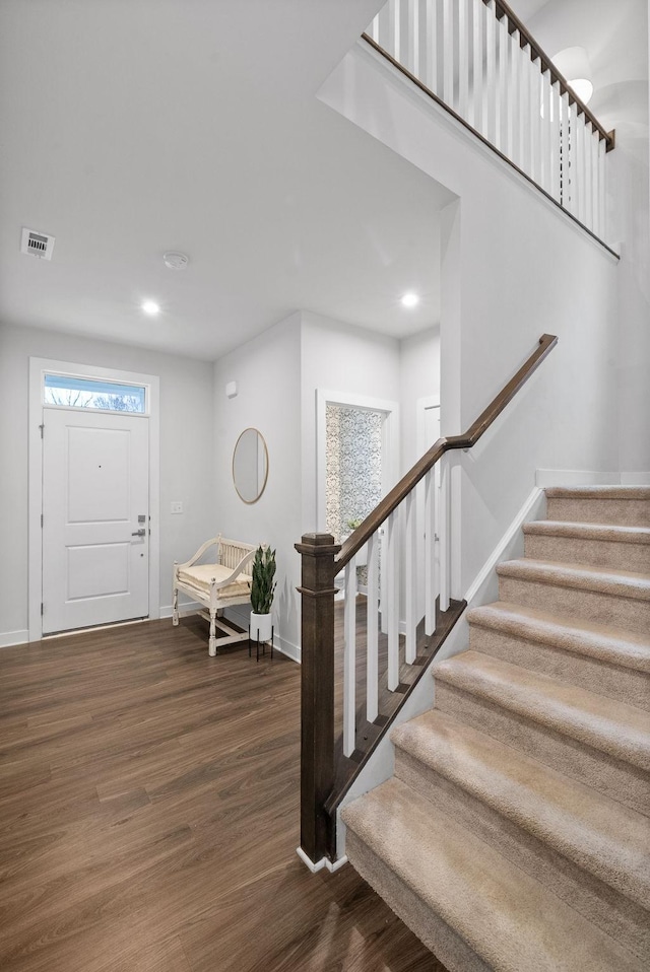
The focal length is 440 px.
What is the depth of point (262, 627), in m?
3.557
